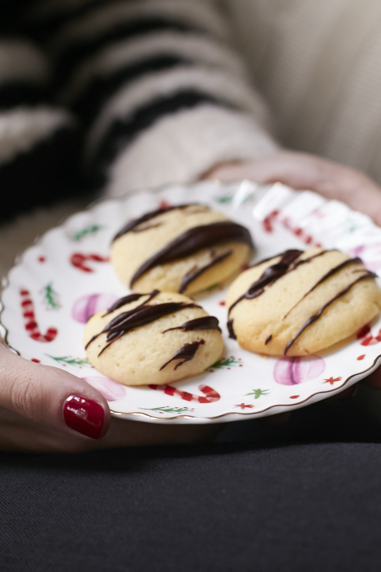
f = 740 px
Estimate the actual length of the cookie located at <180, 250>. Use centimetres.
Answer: approximately 6.3 centimeters
